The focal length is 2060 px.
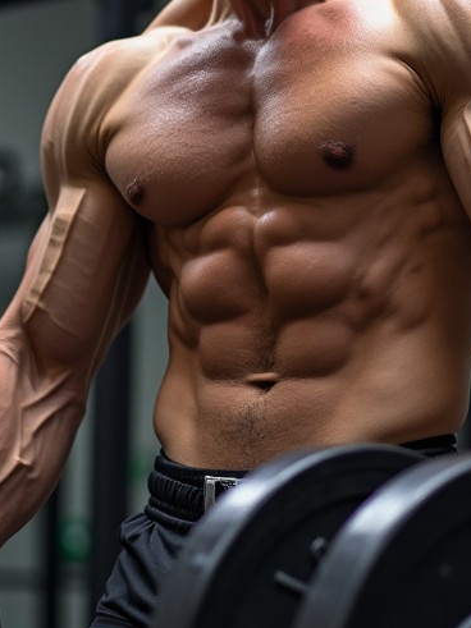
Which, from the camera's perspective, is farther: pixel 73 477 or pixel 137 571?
pixel 73 477

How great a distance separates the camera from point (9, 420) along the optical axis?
2332mm

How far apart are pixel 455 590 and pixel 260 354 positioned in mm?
659

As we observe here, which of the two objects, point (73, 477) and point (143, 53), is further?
point (73, 477)

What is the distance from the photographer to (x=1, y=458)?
232cm

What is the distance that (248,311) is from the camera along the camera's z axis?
2172mm

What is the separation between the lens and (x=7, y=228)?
6.48 metres

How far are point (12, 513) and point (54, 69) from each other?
452 cm

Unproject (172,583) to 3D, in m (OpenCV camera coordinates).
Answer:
(-0.05, 0.20, 1.56)

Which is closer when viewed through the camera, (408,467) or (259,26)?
(408,467)

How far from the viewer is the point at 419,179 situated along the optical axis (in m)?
2.08

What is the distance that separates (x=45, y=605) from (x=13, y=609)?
1.06m

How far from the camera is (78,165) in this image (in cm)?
235

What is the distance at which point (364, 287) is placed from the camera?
2.08m

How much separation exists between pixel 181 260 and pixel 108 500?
143cm

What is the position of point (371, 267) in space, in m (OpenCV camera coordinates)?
(0.14, -0.05, 2.08)

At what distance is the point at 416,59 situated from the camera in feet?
6.72

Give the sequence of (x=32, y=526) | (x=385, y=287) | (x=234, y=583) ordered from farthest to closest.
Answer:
(x=32, y=526) → (x=385, y=287) → (x=234, y=583)

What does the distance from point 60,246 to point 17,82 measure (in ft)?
14.4

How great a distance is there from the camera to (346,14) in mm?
2151

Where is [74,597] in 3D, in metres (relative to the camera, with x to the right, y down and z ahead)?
(-0.53, 0.93, 6.78)

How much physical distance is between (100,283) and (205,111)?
26 cm

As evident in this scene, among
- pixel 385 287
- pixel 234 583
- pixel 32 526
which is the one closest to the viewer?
pixel 234 583
